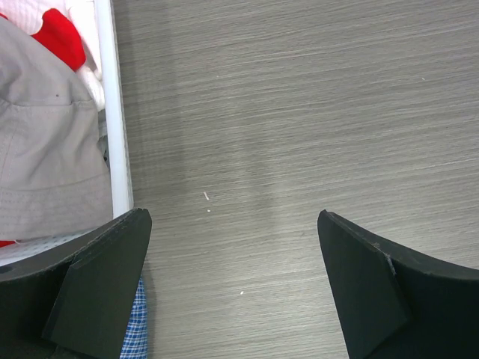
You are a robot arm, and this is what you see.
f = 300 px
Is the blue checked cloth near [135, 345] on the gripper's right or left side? Hmm, left.
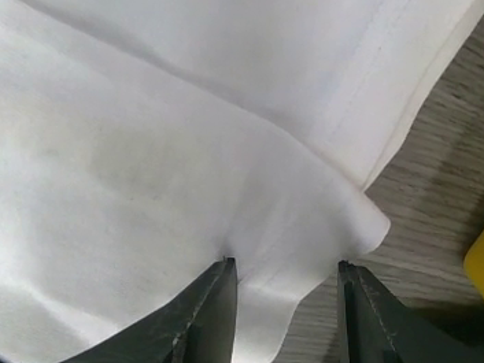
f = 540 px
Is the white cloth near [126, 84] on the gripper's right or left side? Hmm, left.
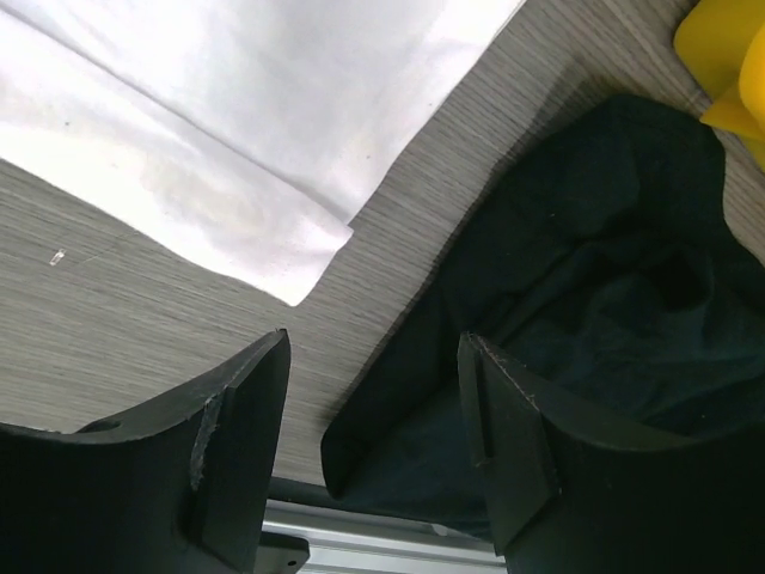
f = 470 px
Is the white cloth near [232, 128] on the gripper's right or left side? Hmm, left.
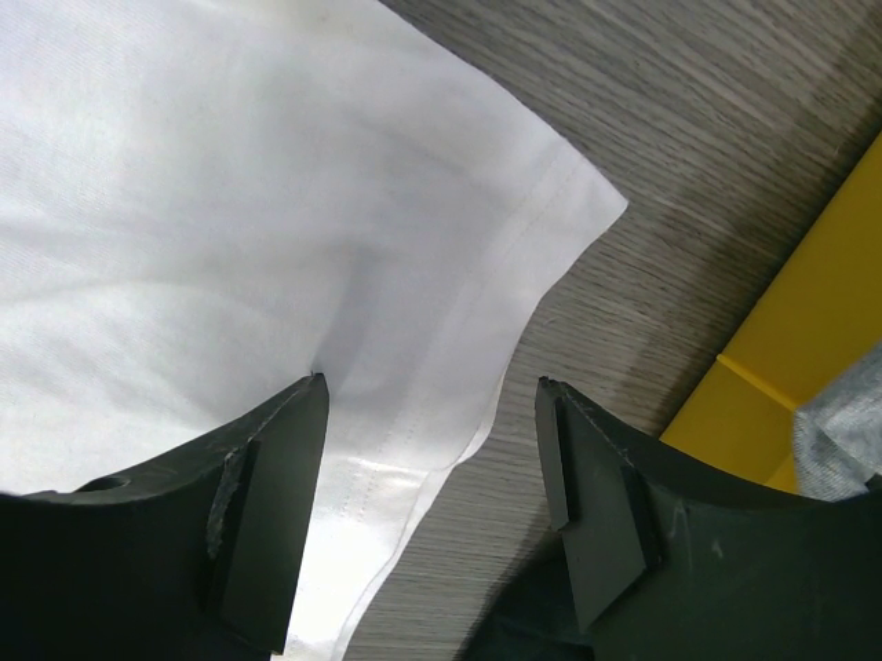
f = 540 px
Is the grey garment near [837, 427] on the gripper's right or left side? Hmm, right.
